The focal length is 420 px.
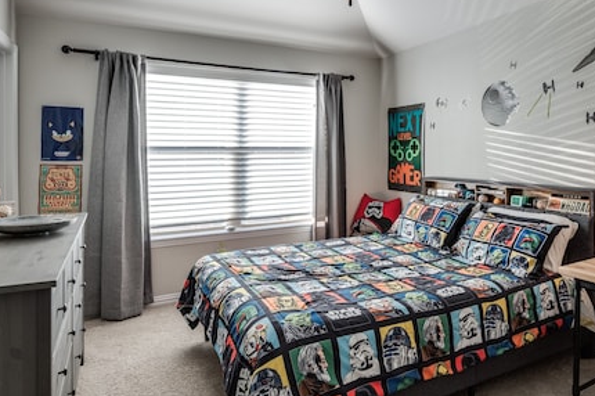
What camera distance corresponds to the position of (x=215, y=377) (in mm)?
2795

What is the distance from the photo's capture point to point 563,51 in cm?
284

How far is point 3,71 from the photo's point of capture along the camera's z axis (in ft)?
10.8

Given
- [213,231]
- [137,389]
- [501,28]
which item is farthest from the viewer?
[213,231]

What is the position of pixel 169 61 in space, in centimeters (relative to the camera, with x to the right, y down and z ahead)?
(-116, -126, 392)

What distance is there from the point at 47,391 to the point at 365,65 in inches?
168

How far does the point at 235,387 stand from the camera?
2032 millimetres

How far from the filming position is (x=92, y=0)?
3.55 meters

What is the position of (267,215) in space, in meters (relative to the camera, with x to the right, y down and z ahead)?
(-0.30, 0.17, 4.53)

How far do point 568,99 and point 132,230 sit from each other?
145 inches

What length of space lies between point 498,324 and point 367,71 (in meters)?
3.34

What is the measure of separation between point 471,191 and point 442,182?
40 cm

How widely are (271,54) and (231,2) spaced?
27.3 inches

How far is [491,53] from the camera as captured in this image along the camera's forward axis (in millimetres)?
3394

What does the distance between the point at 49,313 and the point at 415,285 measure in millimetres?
1803

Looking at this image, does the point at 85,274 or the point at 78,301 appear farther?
the point at 85,274

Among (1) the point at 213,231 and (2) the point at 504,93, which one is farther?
(1) the point at 213,231

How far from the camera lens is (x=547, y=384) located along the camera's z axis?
8.22 feet

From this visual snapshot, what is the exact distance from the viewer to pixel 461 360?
87.2 inches

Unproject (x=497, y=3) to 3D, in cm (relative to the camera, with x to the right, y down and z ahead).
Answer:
(163, -159, 317)

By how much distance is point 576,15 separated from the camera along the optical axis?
107 inches

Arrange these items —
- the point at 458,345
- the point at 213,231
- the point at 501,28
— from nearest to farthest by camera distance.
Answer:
the point at 458,345, the point at 501,28, the point at 213,231
